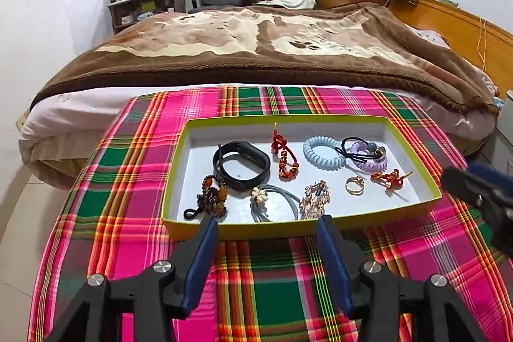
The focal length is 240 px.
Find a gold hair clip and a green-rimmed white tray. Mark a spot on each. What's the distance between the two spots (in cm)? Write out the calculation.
Gold hair clip: pixel (314, 199), depth ≈ 23.0 cm
Green-rimmed white tray: pixel (176, 172), depth ≈ 22.9 cm
Difference in the image plane ≈ 14.2 cm
Depth difference = 23.0 - 22.9 = 0.1 cm
Straight-line distance = √(difference in the image plane² + depth difference²) = √(14.2² + 0.1²) = 14.2 cm
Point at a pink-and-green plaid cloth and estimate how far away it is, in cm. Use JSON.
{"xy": [270, 299], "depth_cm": 16.3}
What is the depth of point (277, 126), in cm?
29.8
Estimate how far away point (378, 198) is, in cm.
23.6
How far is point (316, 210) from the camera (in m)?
0.223
